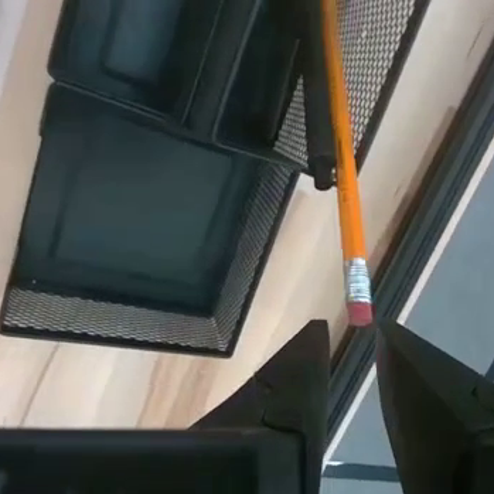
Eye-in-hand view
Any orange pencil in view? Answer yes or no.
Yes
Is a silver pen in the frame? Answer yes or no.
No
